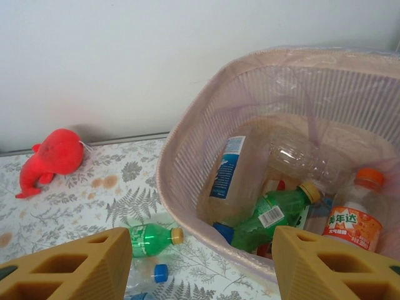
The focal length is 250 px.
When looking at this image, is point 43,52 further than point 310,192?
Yes

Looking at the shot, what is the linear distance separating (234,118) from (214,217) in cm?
14.1

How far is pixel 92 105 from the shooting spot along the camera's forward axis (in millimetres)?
673

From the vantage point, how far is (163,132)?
2.454ft

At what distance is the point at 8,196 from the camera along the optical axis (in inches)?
27.57

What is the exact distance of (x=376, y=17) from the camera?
45.0cm

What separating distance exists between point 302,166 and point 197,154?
0.565 feet

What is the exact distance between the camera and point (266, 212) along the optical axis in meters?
0.337

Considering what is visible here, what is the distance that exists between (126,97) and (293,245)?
2.076 ft

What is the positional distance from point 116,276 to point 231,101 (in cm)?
28.0

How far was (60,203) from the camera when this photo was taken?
634 millimetres

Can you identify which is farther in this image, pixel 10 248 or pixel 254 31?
pixel 10 248

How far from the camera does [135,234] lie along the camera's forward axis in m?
0.465

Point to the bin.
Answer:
(181,206)

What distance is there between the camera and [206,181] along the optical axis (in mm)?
325

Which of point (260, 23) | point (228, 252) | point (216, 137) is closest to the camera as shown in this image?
point (228, 252)

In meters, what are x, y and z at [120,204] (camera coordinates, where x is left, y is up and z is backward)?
(0.192, -0.132, -0.588)

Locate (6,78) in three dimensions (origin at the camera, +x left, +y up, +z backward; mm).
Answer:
(492, 180, -617)
